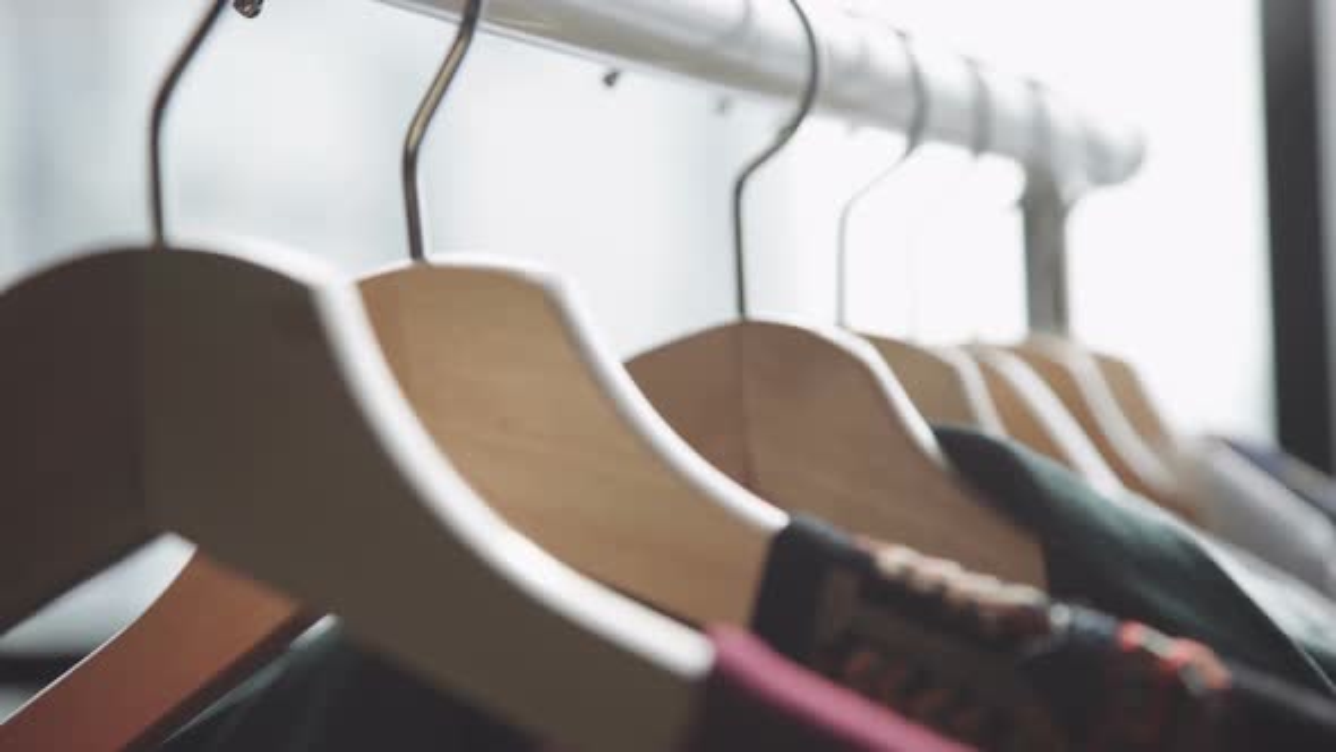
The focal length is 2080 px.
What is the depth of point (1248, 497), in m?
0.615
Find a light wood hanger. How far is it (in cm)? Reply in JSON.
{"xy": [825, 424], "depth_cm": 46.7}
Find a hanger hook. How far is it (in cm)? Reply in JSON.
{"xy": [900, 159], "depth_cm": 56.7}
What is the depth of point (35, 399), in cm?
37.1
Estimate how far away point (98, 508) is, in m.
0.372
